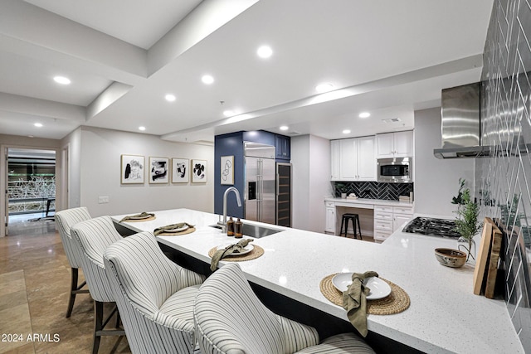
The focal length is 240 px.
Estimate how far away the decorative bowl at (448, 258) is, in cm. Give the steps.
Edge pixels: (434, 254), (466, 259)
Actual span ≈ 18.0 cm
Apparent span = sqrt((466 - 434)^2 + (259 - 254)^2) = 32 px
Depth = focal length * actual span / apparent span = 240 * 18.0 / 32 = 135.0 cm
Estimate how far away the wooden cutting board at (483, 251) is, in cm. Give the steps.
Edge pixels: (488, 218), (476, 295)
Actual span ≈ 32.7 cm
Apparent span = sqrt((488 - 476)^2 + (295 - 218)^2) = 78 px
Depth = focal length * actual span / apparent span = 240 * 32.7 / 78 = 100.6 cm
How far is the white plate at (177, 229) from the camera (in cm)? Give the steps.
Edge pixels: (166, 231), (188, 225)
Actual span ≈ 21.3 cm
Apparent span = sqrt((188 - 166)^2 + (231 - 225)^2) = 23 px
Depth = focal length * actual span / apparent span = 240 * 21.3 / 23 = 222.3 cm
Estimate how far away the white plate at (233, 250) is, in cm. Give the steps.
Edge pixels: (217, 251), (254, 247)
Actual span ≈ 24.3 cm
Apparent span = sqrt((254 - 217)^2 + (251 - 247)^2) = 37 px
Depth = focal length * actual span / apparent span = 240 * 24.3 / 37 = 157.6 cm
